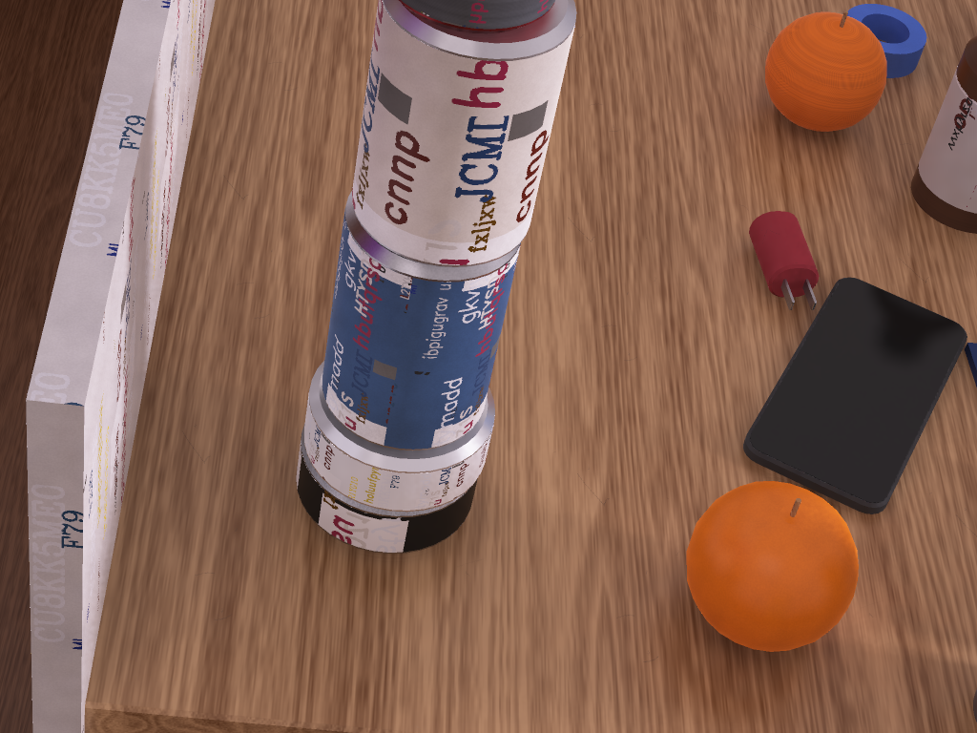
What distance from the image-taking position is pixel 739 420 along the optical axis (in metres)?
0.990

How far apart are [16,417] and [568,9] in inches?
51.62

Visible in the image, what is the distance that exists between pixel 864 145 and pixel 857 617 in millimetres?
372

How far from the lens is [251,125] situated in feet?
3.597

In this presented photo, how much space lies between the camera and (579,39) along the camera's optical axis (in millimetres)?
1207

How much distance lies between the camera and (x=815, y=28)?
1.139m

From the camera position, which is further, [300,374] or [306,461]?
[300,374]

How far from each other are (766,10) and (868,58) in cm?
14.6

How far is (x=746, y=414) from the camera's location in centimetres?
99.3

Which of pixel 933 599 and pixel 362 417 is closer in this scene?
pixel 362 417

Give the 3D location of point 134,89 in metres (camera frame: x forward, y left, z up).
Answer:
(0.792, 0.146, 0.115)

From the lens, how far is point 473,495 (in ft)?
2.987

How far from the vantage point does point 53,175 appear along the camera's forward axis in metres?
2.174

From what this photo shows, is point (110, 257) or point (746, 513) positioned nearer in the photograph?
point (110, 257)

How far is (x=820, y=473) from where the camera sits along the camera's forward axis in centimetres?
96.0

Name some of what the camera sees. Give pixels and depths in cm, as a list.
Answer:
- charger (784, 257): 105.0 cm

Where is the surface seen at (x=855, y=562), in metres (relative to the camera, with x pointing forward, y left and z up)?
(0.860, -0.165, -0.088)

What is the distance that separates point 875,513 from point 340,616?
0.278 metres
